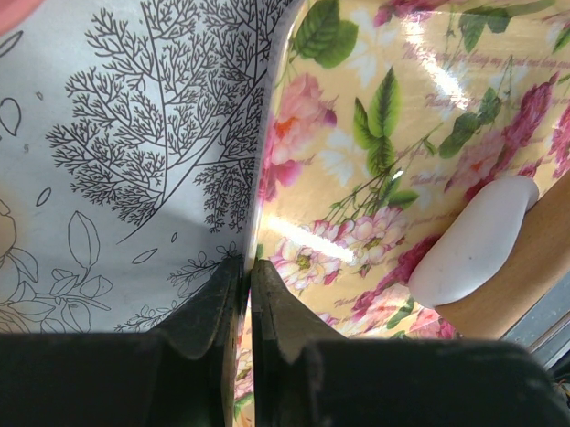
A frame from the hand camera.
**How far is the surface at (229, 149) from where the picture was taken (centimetres)? Format: JSON**
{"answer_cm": 12.1}

**Work out how far the surface at (532, 221) is from the camera's viewpoint. [centimetres] Format: JSON**
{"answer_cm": 20.4}

**Based on this photo, what's the distance between the surface at (383, 263) and the surface at (532, 221) (centimetres)? Format: JSON**
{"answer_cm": 7.6}

